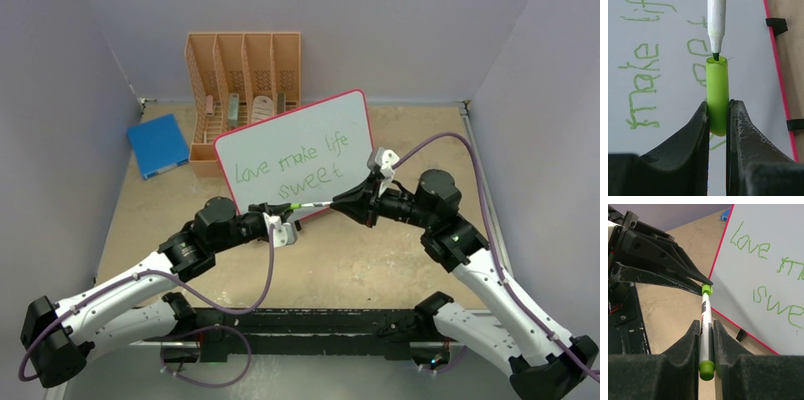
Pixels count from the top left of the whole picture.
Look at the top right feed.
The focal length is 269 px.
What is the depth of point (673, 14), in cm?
36.1
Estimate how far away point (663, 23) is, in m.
0.35
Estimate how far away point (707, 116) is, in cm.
12.1
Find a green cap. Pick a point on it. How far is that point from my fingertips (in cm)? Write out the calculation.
Where the fingertips would meet: pixel (725, 108), depth ≈ 14.8 cm
Green cap: pixel (717, 91), depth ≈ 13.2 cm
Ahead = object depth − fingertip depth = 13.2 − 14.8 = -1.6 cm
Right of the fingertips ≈ -0.3 cm
Down from the fingertips ≈ -1.1 cm
Straight-line distance = √(ahead² + right² + down²) = √((-1.6)² + (-0.3)² + (-1.1)²) = 2.0 cm
